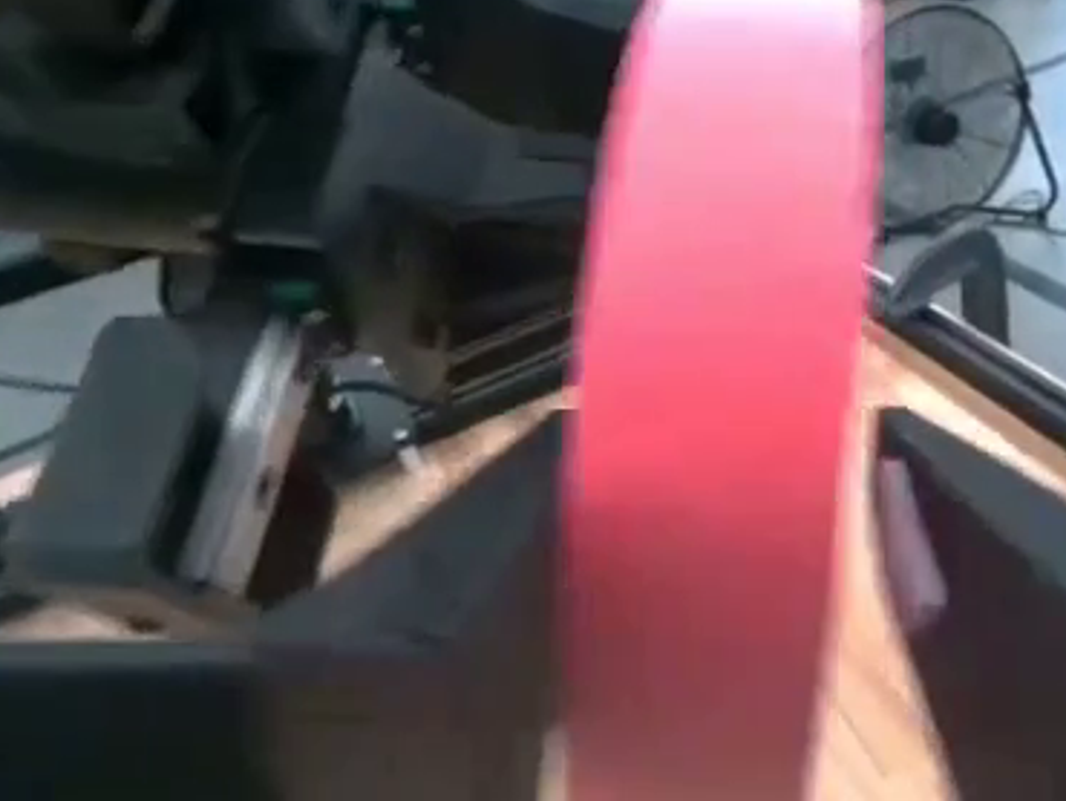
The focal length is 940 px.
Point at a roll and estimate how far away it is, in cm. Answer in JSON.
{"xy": [713, 197], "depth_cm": 9.2}
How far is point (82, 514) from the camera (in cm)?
10.6
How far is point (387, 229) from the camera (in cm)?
14.7
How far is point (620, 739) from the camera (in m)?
0.094
